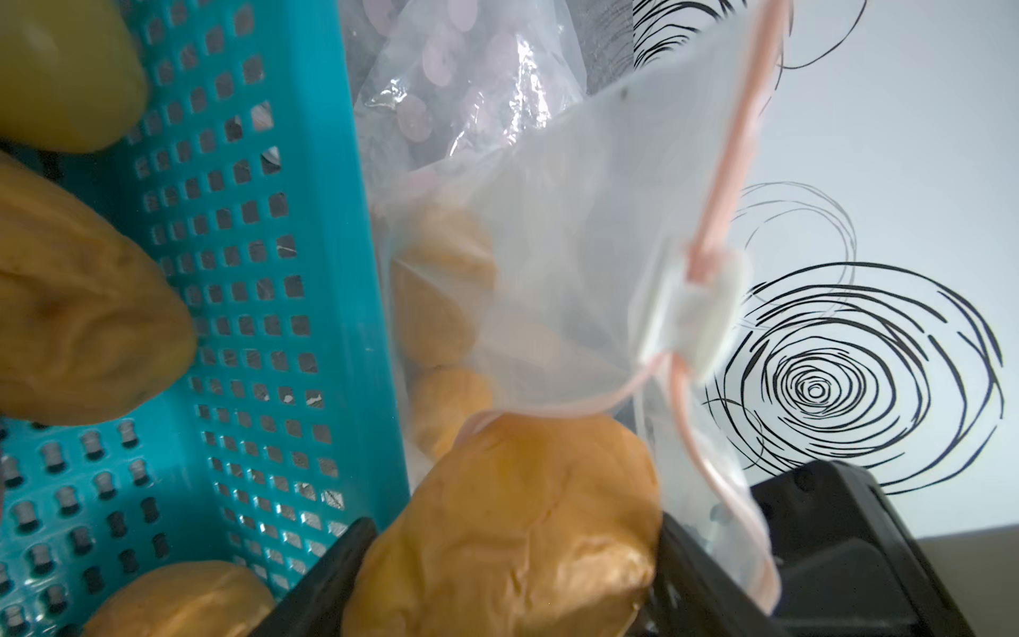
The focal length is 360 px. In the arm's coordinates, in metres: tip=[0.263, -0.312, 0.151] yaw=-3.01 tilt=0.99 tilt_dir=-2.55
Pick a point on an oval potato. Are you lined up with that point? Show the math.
Oval potato: pixel (514, 497)
Where the gripper would land if lowered straight down: (418, 480)
Gap right in the image ≈ -0.015 m, after correcting for the viewing angle (in raw pixels, the point is right of the landing spot)
Gap up in the image ≈ 0.018 m, after correcting for the viewing angle (in raw pixels, the point is below the landing spot)
Image right, in the arm's axes = (cos(yaw), sin(yaw)) = (cos(-3.01), sin(-3.01)) = (-0.991, -0.131)
Image up, in the arm's axes = (-sin(yaw), cos(yaw)) = (0.131, -0.991)
Move = gap right × image right + gap up × image up = -0.015 × (-0.991, -0.131) + 0.018 × (0.131, -0.991) = (0.017, -0.016) m
New position = tip + move = (0.263, -0.312) + (0.017, -0.016) = (0.280, -0.328) m
Length of the move = √(0.017² + (-0.016)²) = 0.023 m
Lined up (within 0.02 m)? 0.023 ≥ 0.02, so no
